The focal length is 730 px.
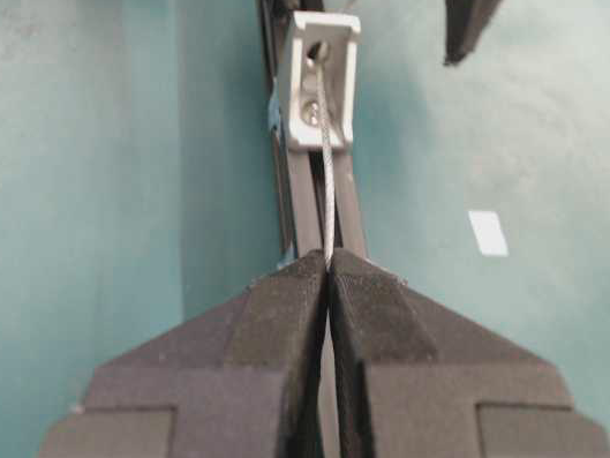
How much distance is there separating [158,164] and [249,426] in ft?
0.581

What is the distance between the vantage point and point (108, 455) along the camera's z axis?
7.1cm

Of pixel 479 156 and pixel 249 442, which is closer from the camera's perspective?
pixel 249 442

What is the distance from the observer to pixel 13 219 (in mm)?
222

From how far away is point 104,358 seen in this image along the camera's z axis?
8.06 inches

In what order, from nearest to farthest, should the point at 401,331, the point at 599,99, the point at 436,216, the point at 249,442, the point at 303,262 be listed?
the point at 249,442
the point at 401,331
the point at 303,262
the point at 436,216
the point at 599,99

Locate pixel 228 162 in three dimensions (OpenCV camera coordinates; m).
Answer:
(-0.026, -0.023, 0.252)

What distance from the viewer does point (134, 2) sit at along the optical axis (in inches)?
11.23

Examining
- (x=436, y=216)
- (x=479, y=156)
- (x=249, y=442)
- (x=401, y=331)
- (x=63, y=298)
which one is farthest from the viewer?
(x=479, y=156)

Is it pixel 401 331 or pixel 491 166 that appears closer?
pixel 401 331

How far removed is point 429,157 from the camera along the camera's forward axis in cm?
27.4

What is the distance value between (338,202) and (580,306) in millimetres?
101

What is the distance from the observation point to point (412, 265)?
245mm

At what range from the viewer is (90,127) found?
0.813ft

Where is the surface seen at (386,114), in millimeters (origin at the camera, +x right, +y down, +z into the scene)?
(31, -44, 282)

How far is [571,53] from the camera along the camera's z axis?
0.325 meters

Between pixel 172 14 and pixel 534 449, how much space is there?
0.820 feet

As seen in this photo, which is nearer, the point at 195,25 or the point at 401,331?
the point at 401,331

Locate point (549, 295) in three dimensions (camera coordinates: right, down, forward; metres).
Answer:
(0.083, 0.023, 0.250)

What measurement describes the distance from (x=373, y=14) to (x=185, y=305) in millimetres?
162

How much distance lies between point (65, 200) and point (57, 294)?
3.4 cm

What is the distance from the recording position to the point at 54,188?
0.231 m

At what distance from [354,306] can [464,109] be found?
189mm
